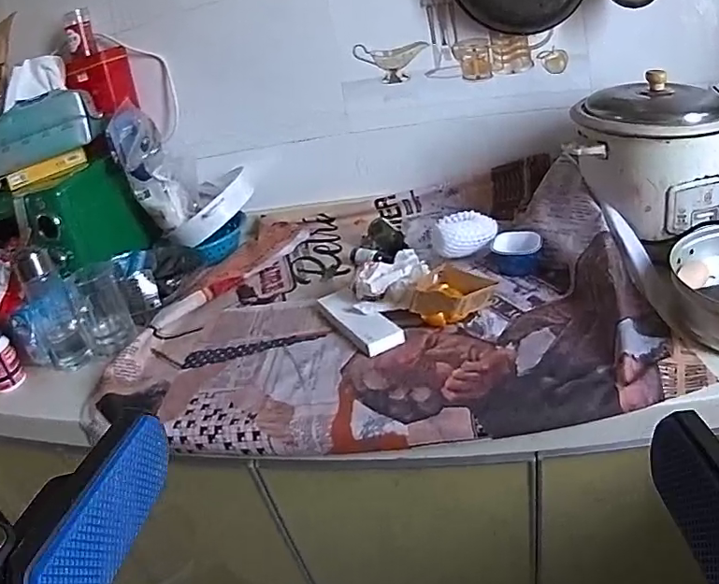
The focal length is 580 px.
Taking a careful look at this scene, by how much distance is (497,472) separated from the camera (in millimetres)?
605

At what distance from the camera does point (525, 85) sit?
898 millimetres

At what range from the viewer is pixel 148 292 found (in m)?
0.84

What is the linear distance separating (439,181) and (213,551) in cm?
73.3

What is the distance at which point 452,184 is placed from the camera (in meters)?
1.01

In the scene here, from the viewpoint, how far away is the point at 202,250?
0.96 m

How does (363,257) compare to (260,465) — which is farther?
(363,257)

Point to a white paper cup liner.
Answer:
(464, 229)

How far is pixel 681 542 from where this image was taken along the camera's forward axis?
63.5 cm

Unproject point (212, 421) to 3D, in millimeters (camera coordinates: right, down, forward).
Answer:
(-169, 149, 636)

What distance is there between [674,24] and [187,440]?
38.05 inches

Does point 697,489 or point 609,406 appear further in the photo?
point 609,406

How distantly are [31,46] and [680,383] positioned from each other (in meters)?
1.28

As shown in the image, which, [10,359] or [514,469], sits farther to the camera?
[10,359]

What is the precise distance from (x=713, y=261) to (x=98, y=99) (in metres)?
1.04

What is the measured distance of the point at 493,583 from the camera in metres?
0.73

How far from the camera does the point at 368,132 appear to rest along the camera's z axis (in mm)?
990

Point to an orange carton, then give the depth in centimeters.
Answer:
(451,292), 70.6 centimeters

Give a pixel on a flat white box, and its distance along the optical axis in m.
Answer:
(360, 328), 0.711 m

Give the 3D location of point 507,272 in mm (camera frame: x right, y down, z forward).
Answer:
(204, -26, 779)
